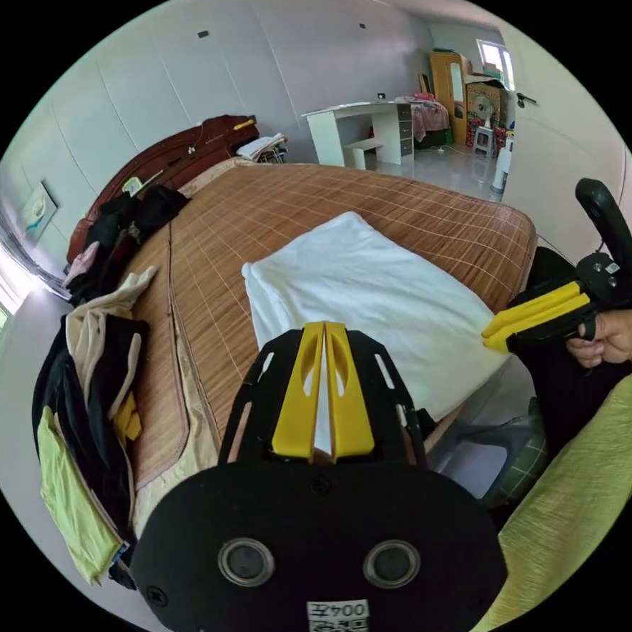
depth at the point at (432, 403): 6.1 inches
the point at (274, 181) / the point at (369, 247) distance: 26.2 inches
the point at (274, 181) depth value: 29.1 inches
